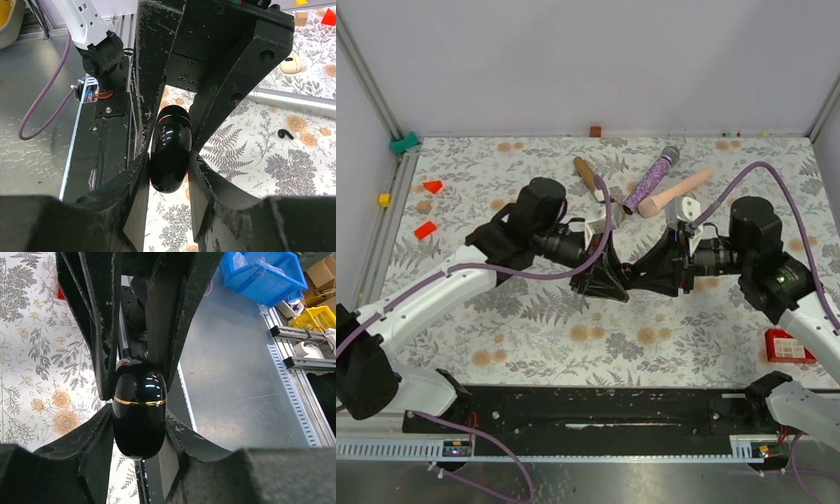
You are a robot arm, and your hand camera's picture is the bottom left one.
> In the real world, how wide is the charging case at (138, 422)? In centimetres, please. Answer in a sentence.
From the image, the width of the charging case at (138, 422) is estimated at 2.3 cm.
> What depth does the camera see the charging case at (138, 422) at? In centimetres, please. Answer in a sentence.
The depth of the charging case at (138, 422) is 9.3 cm.
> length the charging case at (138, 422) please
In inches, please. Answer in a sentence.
In the real world, the longest dimension of the charging case at (138, 422) is about 1.8 in.
